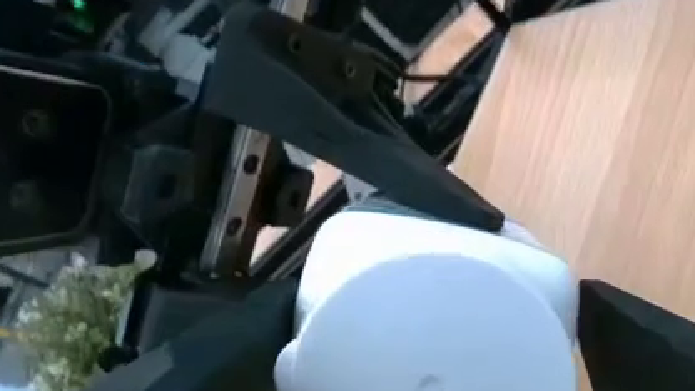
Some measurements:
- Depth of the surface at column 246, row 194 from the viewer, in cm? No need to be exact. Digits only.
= 17
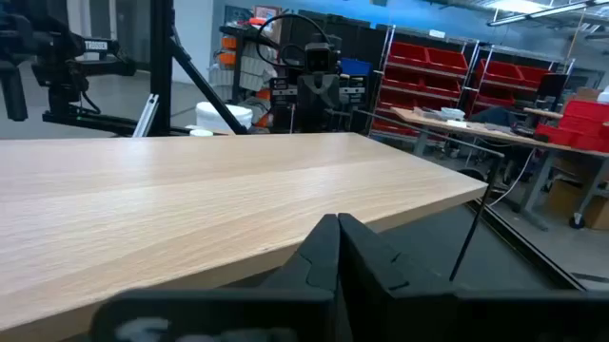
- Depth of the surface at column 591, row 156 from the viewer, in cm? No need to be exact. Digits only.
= 269
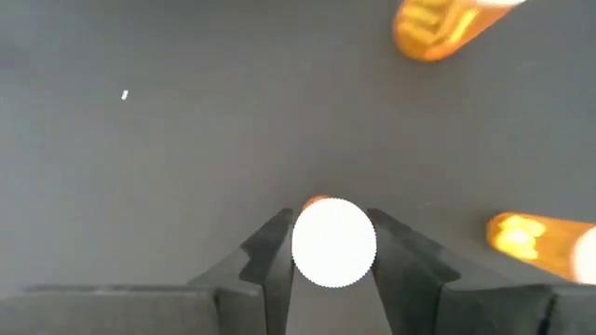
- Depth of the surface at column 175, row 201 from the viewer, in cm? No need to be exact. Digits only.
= 16
